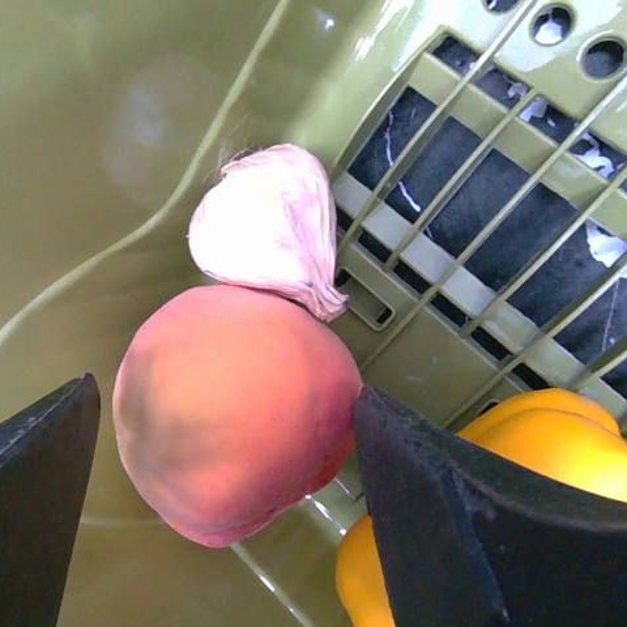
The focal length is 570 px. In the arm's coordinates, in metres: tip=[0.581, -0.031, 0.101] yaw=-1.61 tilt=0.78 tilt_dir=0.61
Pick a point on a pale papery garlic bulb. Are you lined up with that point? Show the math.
Pale papery garlic bulb: pixel (263, 247)
Spot straight below the gripper: (224, 390)
Gap right in the image ≈ 0.002 m
Gap up in the image ≈ 0.035 m
Image right, in the arm's axes = (cos(yaw), sin(yaw)) = (cos(-1.61), sin(-1.61)) = (-0.039, -0.999)
Image up, in the arm's axes = (-sin(yaw), cos(yaw)) = (0.999, -0.039)
Move = gap right × image right + gap up × image up = 0.002 × (-0.039, -0.999) + 0.035 × (0.999, -0.039) = (0.035, -0.003) m
Goal = tip + move = (0.581, -0.031) + (0.035, -0.003) = (0.616, -0.034) m
Length of the move = √(0.035² + (-0.003)²) = 0.035 m
Lined up (within 0.02 m)? 0.035 ≥ 0.02, so no
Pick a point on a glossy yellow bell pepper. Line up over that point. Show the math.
Glossy yellow bell pepper: pixel (547, 430)
Spot straight below the gripper: (224, 390)
Gap right in the image ≈ 0.075 m
Gap up in the image ≈ 0.002 m
Image right, in the arm's axes = (cos(yaw), sin(yaw)) = (cos(-1.61), sin(-1.61)) = (-0.039, -0.999)
Image up, in the arm's axes = (-sin(yaw), cos(yaw)) = (0.999, -0.039)
Move = gap right × image right + gap up × image up = 0.075 × (-0.039, -0.999) + 0.002 × (0.999, -0.039) = (-0.001, -0.075) m
Goal = tip + move = (0.581, -0.031) + (-0.001, -0.075) = (0.580, -0.106) m
Length of the move = √((-0.001)² + (-0.075)²) = 0.075 m
Lined up before the move (within 0.02 m)? 0.075 ≥ 0.02, so no
